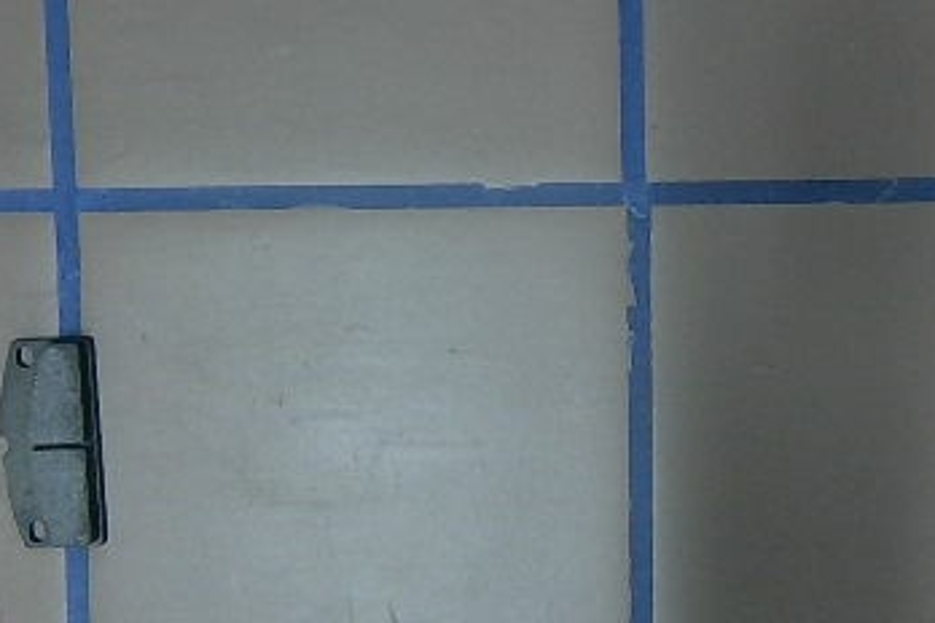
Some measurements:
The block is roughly 1.6 inches across.
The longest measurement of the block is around 3.5 inches.
